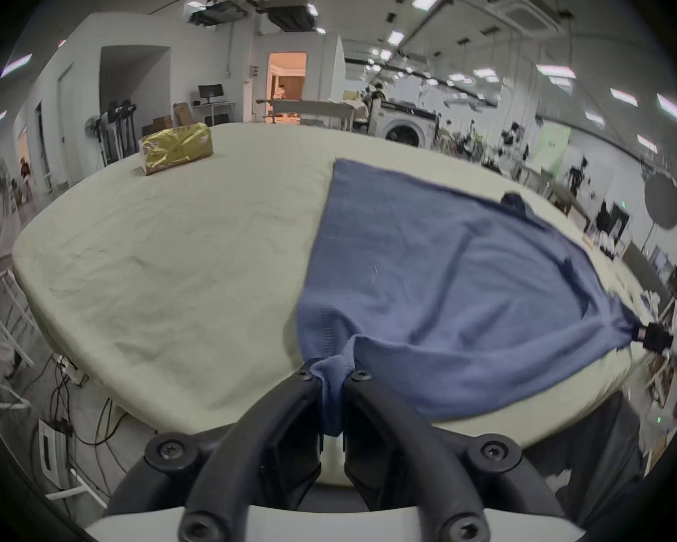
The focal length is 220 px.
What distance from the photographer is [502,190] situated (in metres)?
0.646

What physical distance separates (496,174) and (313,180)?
4.025 feet

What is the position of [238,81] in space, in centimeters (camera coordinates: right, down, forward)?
(-275.4, -524.4, 416.0)

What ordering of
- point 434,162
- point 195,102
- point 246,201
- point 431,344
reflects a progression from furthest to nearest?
point 195,102 > point 434,162 > point 246,201 > point 431,344

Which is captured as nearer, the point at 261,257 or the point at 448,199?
the point at 261,257

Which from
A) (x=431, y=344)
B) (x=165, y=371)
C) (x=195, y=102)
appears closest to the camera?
(x=165, y=371)

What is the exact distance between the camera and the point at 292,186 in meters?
0.311

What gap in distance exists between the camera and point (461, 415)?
9.7cm

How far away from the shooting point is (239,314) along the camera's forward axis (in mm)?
143

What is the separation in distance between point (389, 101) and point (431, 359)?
229.4 centimetres

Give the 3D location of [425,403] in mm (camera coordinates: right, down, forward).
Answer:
(46, 70, 98)

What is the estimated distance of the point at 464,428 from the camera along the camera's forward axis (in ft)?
0.303

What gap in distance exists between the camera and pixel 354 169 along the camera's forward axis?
0.404 metres

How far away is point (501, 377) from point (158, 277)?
10.56 inches

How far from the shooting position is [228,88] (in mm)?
4254

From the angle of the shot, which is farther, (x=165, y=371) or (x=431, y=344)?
(x=431, y=344)

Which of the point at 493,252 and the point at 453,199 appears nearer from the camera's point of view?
the point at 493,252

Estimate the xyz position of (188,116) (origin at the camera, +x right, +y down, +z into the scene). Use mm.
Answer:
(-3517, -3619, 3514)

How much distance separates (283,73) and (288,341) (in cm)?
773.7

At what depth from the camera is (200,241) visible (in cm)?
18.9

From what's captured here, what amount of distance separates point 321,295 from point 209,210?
18.1 centimetres

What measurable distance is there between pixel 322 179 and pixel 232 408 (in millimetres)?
341

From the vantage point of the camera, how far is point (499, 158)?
3741 mm
